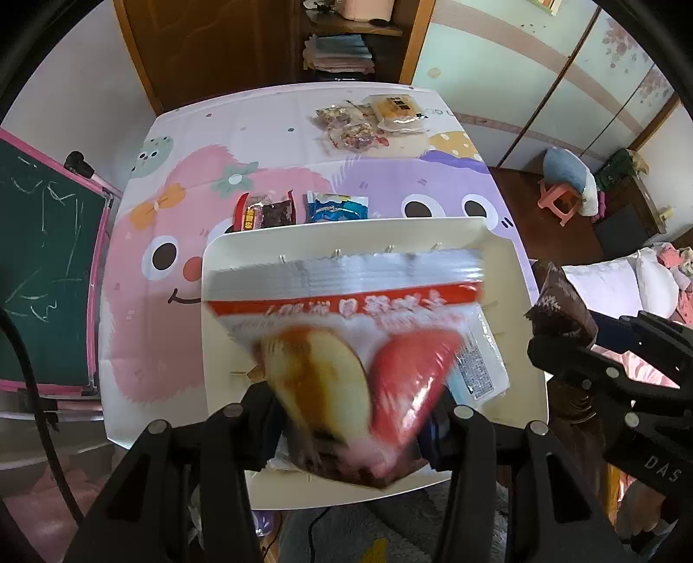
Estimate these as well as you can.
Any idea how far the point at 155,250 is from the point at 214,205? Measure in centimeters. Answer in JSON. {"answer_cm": 10.8}
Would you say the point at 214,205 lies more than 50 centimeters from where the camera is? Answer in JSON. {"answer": false}
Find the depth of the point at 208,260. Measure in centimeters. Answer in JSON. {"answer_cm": 21.9}
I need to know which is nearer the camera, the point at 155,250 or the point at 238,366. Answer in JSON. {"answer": "point at 238,366"}
